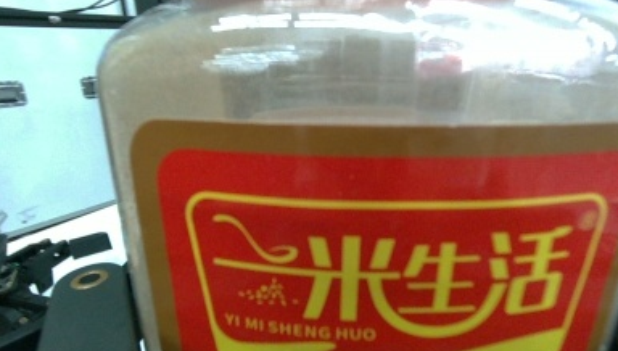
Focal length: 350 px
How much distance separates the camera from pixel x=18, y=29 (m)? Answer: 1.48
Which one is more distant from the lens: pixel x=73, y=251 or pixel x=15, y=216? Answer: pixel x=15, y=216
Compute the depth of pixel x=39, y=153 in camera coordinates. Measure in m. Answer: 1.62
